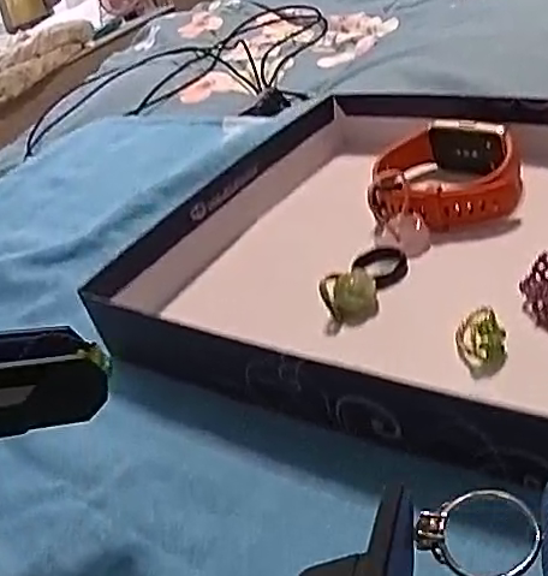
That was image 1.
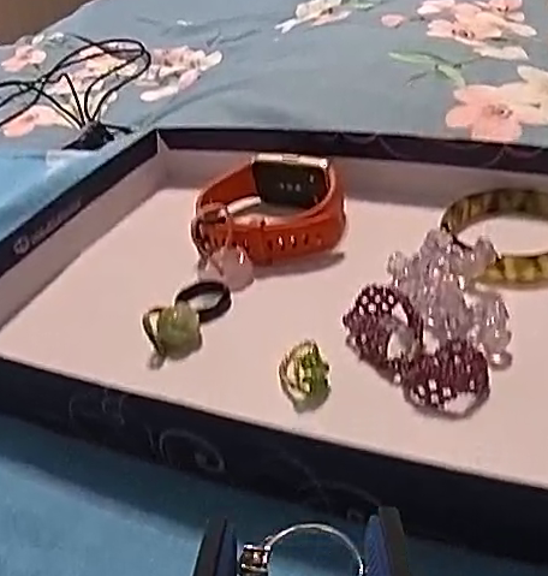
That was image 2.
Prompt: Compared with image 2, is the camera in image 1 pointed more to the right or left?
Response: left

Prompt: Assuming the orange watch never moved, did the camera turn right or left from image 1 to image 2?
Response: right

